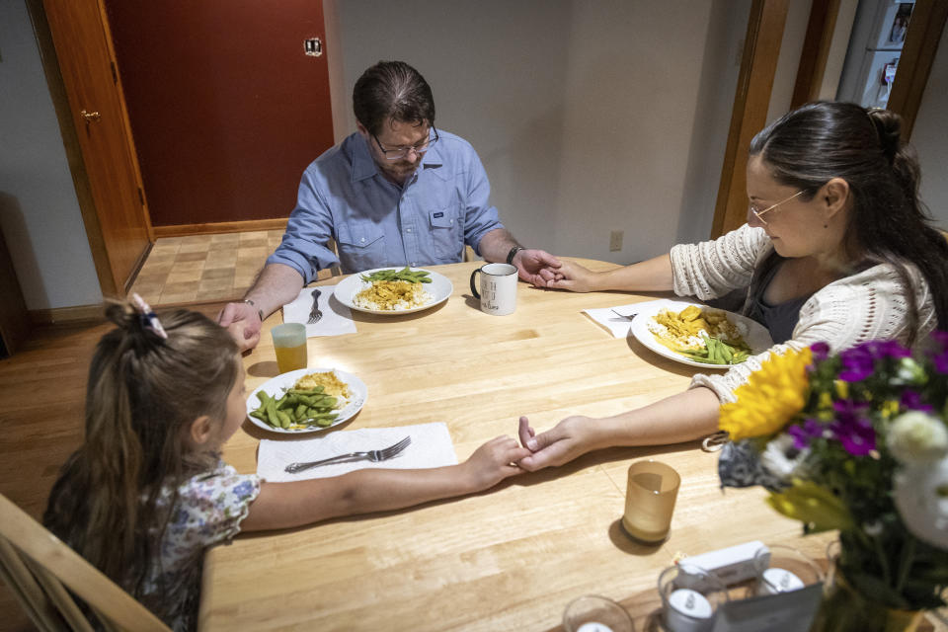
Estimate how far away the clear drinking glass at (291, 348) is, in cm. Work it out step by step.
Endpoints: (289, 323), (289, 371)
Real size ≈ 10.3 cm
Size in the image = 371 - 323 = 48 px
Focal length ≈ 570 px
Distance from the camera = focal length · real size / size in the image = 570 · 10.3 / 48 = 122.3 cm
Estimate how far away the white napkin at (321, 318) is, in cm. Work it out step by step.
Endpoints: (282, 312), (351, 312)
Real size ≈ 18.1 cm
Size in the image = 351 - 282 = 69 px
Distance from the camera = focal length · real size / size in the image = 570 · 18.1 / 69 = 149.5 cm
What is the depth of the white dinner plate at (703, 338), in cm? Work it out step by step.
Endpoints: (633, 317), (767, 350)
Real size ≈ 32.1 cm
Size in the image = √((767 - 633)² + (350 - 317)²) = 138 px
Distance from the camera = focal length · real size / size in the image = 570 · 32.1 / 138 = 132.6 cm
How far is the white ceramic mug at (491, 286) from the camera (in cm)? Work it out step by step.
Endpoints: (495, 263), (495, 315)
Real size ≈ 13.6 cm
Size in the image = 315 - 263 = 52 px
Distance from the camera = focal length · real size / size in the image = 570 · 13.6 / 52 = 149.1 cm
